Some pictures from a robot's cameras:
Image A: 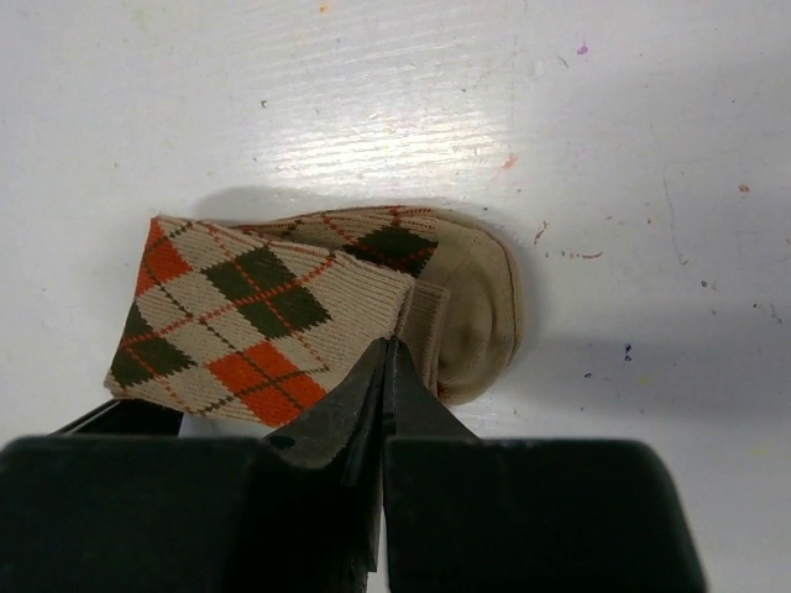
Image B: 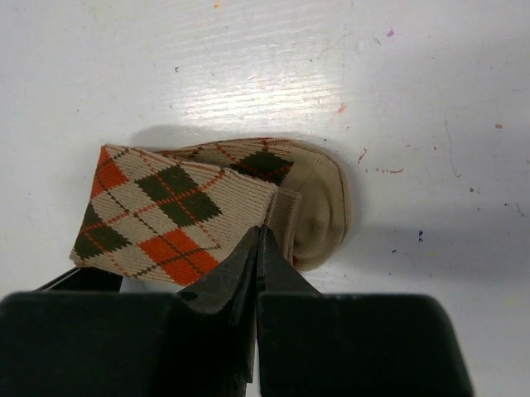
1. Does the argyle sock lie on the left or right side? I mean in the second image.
Left
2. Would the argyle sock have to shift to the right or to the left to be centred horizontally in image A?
Right
